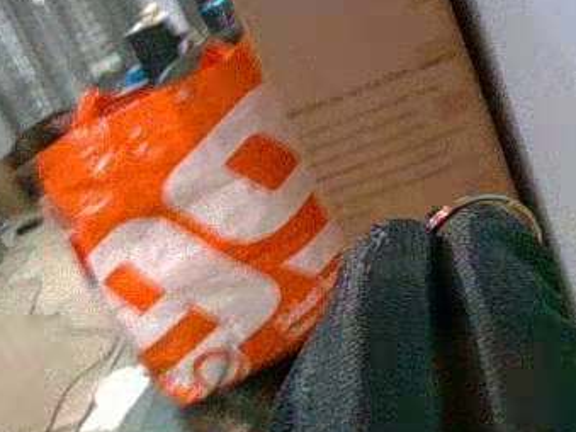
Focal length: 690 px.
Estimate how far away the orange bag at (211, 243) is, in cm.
69.2
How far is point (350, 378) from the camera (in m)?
0.06
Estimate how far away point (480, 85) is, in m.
0.59
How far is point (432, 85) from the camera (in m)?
0.55
